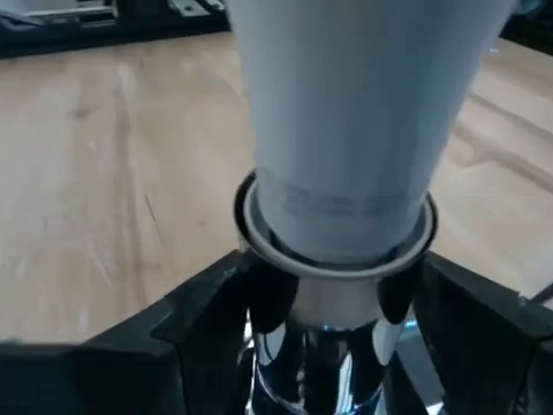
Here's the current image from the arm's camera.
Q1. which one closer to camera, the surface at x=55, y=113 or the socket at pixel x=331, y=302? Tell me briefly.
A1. The socket at pixel x=331, y=302 is nearer.

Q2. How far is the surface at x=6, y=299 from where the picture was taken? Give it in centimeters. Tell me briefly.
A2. 16 centimeters.

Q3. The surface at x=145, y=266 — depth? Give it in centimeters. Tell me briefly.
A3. Its depth is about 17 centimeters.

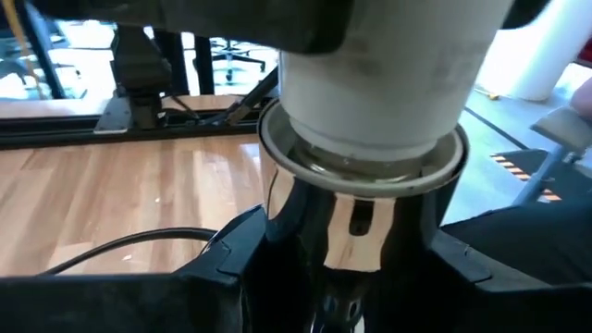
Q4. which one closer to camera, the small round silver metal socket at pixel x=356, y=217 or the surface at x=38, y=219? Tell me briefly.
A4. The small round silver metal socket at pixel x=356, y=217 is nearer.

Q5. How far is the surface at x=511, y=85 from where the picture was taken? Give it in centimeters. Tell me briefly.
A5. 260 centimeters.

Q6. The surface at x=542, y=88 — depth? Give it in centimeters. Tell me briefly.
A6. Its depth is about 252 centimeters.

